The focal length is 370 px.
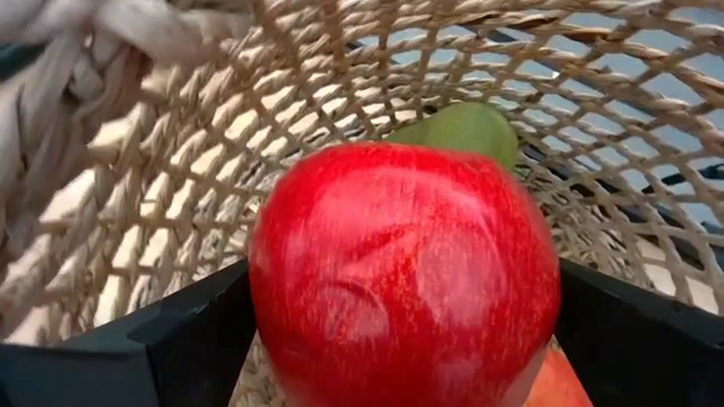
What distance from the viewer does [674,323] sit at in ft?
0.208

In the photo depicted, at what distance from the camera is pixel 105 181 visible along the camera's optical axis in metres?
0.113

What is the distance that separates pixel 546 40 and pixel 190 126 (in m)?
0.170

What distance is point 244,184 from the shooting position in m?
0.234

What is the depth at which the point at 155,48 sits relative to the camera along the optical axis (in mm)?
75

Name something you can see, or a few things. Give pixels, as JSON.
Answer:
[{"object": "green fruit", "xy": [464, 129]}]

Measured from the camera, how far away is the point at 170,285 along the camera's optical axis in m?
0.202

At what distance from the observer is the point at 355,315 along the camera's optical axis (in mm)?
70

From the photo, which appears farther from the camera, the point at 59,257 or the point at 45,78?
the point at 59,257

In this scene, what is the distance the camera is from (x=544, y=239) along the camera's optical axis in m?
0.083

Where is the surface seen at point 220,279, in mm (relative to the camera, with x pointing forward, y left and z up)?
(85, 34, -17)

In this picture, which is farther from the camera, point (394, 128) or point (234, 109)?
point (394, 128)

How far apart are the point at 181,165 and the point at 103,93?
0.101 metres

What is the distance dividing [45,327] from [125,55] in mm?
93

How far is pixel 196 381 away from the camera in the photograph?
0.233 feet

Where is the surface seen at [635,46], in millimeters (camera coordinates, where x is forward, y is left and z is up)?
(158, -118, 69)

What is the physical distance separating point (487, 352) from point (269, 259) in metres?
0.048

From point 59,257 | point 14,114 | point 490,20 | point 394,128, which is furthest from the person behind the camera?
point 394,128
